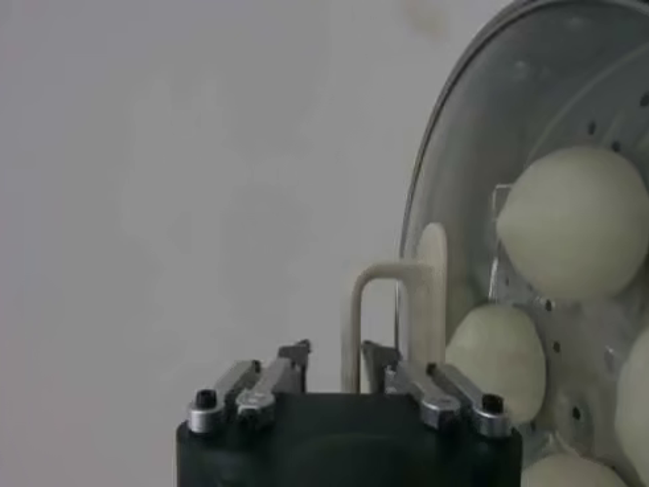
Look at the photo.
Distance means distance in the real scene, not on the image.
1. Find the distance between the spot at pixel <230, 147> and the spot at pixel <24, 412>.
~38.1 cm
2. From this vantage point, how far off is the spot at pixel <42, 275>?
~48.6 cm
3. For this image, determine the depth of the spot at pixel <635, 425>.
~13.8 cm
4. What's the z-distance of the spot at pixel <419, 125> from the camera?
~51.1 cm
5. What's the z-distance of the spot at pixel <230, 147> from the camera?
~49.5 cm
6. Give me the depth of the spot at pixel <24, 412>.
~48.5 cm
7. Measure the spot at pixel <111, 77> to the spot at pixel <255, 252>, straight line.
~25.4 cm
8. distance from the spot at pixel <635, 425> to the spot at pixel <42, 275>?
~54.5 cm
